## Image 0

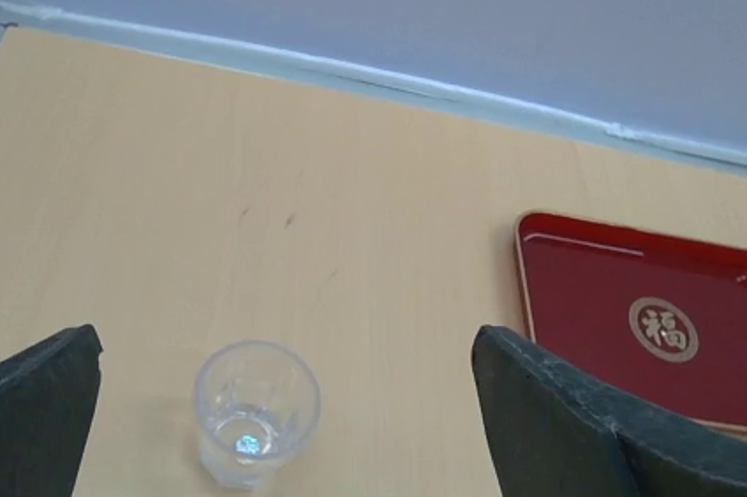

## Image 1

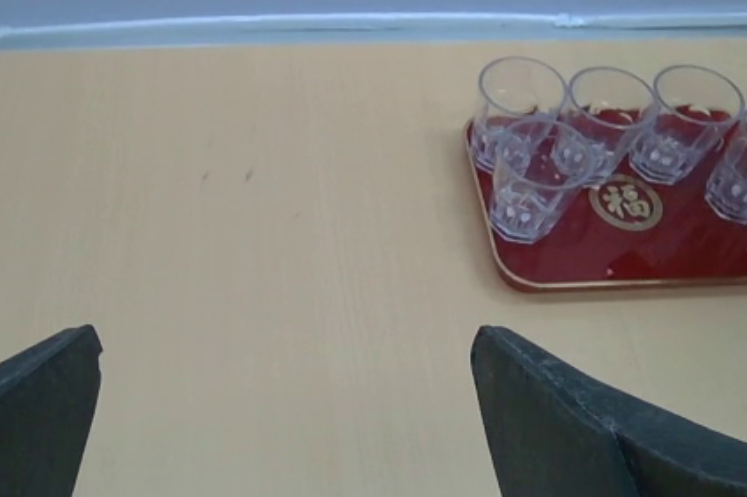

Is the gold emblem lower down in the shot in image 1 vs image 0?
no
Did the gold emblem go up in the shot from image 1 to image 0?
no
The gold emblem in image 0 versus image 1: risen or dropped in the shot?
dropped
